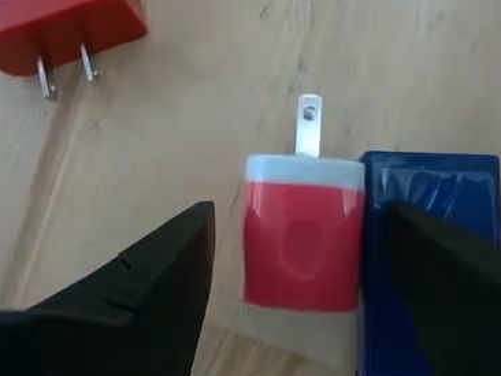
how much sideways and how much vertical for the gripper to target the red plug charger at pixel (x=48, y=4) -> Left by 6.4 centimetres / up by 5.0 centimetres
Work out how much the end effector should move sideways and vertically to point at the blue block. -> Right by 3.5 centimetres / up by 0.8 centimetres
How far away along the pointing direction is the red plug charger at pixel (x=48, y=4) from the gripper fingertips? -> ~1.7 centimetres
